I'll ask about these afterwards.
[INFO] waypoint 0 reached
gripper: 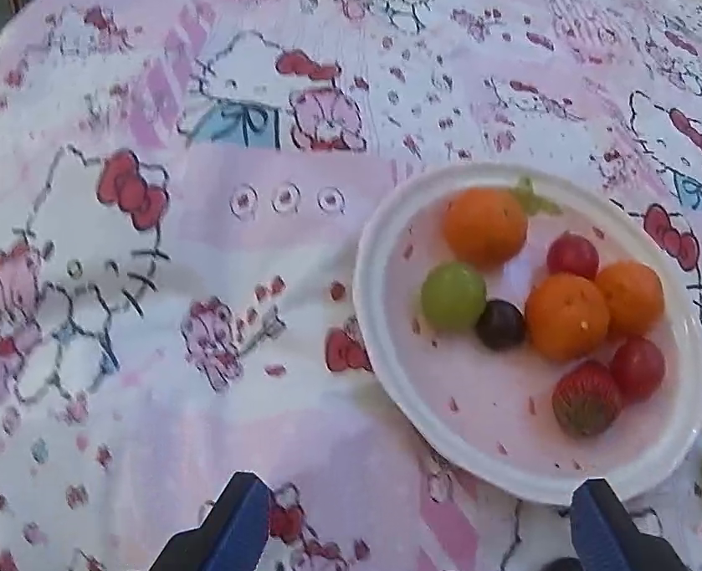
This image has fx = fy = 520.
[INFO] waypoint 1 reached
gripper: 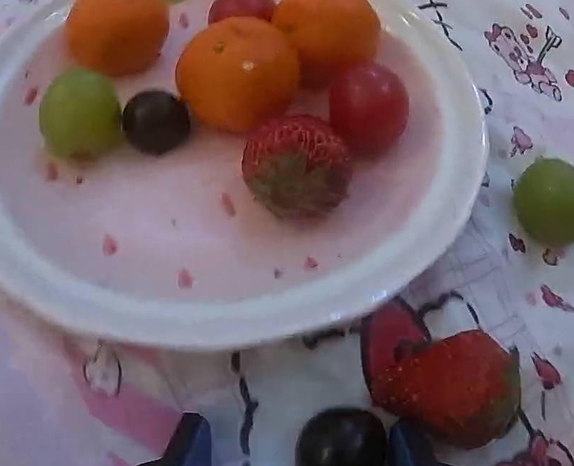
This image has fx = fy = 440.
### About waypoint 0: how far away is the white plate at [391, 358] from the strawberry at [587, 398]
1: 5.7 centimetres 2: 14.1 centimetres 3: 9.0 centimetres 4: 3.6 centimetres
3

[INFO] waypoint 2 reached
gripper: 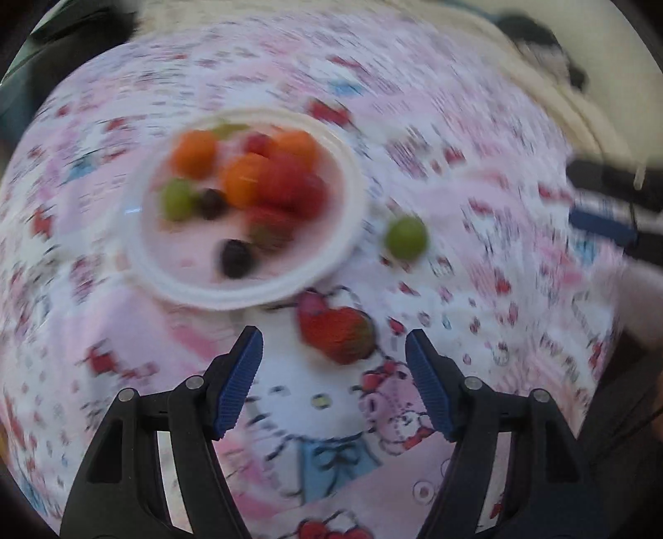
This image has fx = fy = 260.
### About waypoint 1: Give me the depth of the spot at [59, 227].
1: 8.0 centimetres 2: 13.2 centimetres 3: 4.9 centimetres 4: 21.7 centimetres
2

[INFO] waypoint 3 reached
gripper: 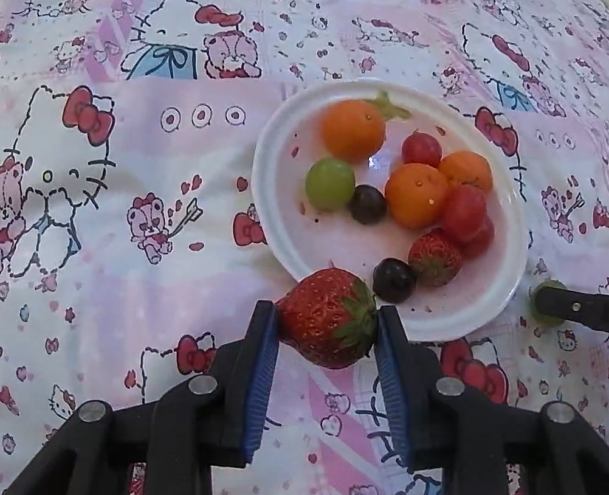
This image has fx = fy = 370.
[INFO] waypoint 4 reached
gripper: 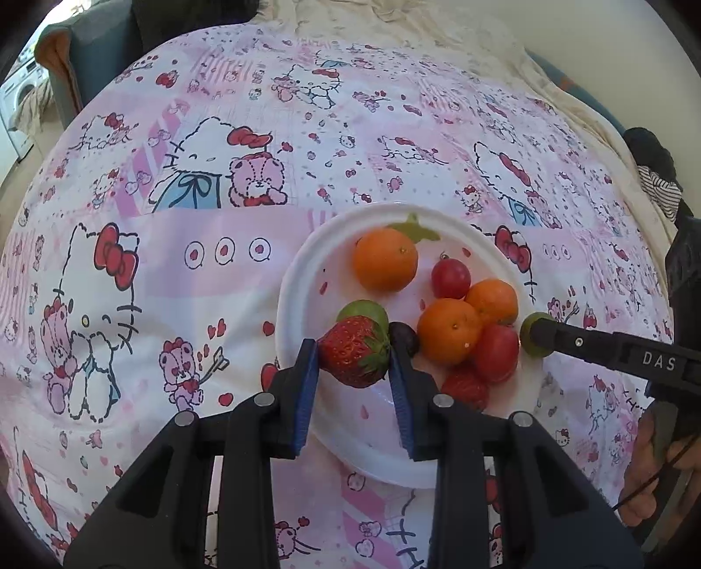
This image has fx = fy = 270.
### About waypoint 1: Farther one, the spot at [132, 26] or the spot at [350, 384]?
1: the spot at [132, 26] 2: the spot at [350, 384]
1

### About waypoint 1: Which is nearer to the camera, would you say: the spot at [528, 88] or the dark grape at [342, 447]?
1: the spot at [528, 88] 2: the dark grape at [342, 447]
2

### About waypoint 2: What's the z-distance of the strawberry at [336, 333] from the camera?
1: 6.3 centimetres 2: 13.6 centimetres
2

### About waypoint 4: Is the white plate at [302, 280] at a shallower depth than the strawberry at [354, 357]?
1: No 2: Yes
1

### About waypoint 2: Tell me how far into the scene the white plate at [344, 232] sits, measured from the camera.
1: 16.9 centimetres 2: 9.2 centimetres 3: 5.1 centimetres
1

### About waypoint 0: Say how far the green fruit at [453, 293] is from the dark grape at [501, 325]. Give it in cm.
2.9 centimetres

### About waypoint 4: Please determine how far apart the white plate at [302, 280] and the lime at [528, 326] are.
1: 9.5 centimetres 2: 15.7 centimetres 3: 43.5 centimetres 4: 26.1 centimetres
2

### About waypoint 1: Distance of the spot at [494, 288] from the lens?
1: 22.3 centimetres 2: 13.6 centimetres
2

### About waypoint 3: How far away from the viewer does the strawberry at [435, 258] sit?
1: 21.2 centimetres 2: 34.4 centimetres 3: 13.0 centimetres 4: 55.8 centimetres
1

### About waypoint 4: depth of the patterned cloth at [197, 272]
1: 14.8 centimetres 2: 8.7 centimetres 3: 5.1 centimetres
1

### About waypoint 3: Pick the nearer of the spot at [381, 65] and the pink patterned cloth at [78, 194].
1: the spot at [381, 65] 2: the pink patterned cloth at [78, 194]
2

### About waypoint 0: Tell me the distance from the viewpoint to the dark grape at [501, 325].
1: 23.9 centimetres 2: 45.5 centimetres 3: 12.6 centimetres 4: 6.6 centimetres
1

